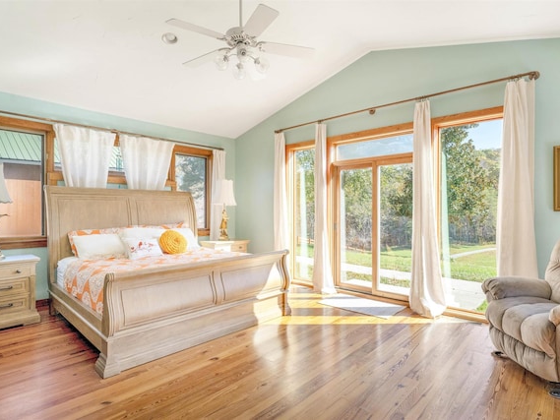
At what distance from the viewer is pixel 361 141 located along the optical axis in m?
4.63

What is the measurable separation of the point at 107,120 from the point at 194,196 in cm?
179

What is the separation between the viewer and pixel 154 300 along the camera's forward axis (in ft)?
9.03

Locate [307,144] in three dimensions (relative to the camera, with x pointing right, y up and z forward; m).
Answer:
(0.45, 1.06, 5.20)

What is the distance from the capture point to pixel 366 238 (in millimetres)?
4689

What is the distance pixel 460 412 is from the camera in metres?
1.95

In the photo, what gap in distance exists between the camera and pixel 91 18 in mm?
3056

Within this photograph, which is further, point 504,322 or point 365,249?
point 365,249

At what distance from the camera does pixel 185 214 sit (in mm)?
5137

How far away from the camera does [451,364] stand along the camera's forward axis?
8.35ft

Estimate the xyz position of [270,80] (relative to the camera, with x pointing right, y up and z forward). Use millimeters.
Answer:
(-135, 1865, 4654)

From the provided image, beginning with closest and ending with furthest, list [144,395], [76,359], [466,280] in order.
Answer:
[144,395]
[76,359]
[466,280]

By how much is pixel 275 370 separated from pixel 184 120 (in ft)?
13.5

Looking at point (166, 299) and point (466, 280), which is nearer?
point (166, 299)

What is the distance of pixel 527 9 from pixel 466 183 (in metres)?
1.73

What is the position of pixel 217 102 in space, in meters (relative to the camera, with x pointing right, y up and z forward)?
(-0.94, 1.63, 4.97)

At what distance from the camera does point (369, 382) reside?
2.32 metres

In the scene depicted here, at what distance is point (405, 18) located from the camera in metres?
3.26

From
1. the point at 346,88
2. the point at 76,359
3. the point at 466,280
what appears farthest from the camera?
the point at 346,88

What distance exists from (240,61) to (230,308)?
2300 mm

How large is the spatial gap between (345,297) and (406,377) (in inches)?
83.2

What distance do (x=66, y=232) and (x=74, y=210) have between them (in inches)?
11.6

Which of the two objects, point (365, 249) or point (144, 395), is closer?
point (144, 395)
